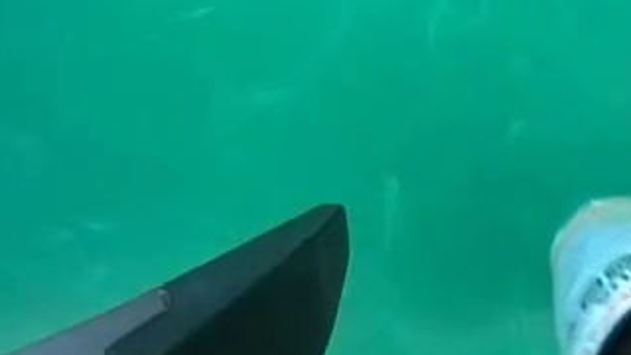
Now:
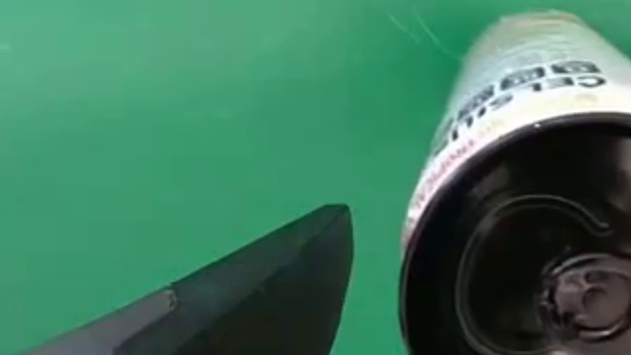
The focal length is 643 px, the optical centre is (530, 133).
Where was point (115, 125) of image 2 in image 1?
out of view
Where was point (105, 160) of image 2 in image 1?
out of view
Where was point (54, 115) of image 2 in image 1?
out of view
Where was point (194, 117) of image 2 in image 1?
out of view
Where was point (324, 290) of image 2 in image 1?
on the gripper
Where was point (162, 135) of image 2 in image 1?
out of view
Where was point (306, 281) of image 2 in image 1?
on the gripper
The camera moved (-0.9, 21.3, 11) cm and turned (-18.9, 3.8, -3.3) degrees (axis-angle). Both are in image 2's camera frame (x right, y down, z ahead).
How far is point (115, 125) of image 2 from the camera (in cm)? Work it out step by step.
Match in image 1: out of view, so can't triangulate
Depth ~ 24.8 cm
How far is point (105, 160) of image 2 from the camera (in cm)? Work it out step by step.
Match in image 1: out of view, so can't triangulate
Depth ~ 25.2 cm
